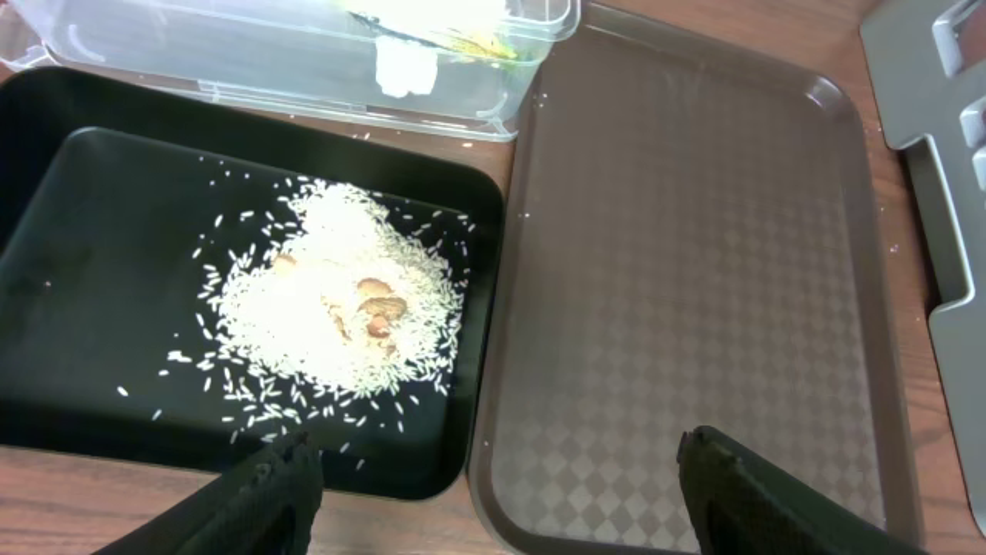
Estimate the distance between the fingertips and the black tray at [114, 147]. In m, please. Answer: It's 0.322 m.
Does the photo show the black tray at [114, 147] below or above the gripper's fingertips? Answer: In the photo, the black tray at [114, 147] is above the gripper's fingertips.
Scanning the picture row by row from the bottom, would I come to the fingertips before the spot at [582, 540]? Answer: No.
